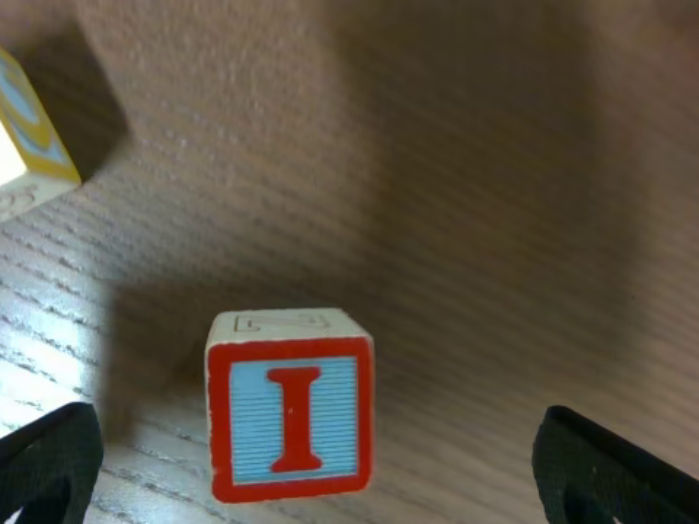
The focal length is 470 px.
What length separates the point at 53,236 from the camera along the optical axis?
9.9 cm

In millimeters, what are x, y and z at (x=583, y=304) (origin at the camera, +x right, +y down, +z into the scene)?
(61, 11, 129)

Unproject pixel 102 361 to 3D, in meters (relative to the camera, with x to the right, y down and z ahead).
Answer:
(-0.056, 0.023, 0.103)

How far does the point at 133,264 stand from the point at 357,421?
60mm

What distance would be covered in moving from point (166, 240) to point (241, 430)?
1.86 inches

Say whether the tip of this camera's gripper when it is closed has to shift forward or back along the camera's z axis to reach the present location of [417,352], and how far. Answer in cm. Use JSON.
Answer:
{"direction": "forward", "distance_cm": 2.5}

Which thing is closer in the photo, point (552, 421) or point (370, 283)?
point (552, 421)

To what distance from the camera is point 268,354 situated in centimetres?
8.1

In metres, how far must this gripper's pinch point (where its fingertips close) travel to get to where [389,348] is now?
0.032

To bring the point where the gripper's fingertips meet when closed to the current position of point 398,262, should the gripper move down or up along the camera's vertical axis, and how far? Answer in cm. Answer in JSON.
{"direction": "up", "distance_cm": 3.4}

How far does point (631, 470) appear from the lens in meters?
0.071

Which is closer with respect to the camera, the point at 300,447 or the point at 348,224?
the point at 300,447

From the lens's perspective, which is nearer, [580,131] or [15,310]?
[15,310]

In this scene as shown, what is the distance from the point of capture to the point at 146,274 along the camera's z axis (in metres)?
0.104

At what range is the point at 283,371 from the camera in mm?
81

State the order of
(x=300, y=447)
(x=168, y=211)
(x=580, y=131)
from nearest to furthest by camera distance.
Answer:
1. (x=300, y=447)
2. (x=168, y=211)
3. (x=580, y=131)

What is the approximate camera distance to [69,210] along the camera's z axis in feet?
0.326

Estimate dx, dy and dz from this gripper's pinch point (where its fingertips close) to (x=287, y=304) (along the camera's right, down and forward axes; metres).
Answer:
(-0.007, -0.024, 0.017)

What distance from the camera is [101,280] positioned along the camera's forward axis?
102 millimetres

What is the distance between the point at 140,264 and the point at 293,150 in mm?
44

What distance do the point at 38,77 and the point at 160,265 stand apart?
48mm

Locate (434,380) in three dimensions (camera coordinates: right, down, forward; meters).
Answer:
(0.021, 0.030, 0.122)

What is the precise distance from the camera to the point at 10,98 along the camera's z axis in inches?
3.11

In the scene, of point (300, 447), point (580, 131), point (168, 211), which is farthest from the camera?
point (580, 131)

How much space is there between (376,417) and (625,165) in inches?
3.63

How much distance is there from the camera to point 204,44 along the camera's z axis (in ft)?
0.339

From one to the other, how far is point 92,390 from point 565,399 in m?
0.120
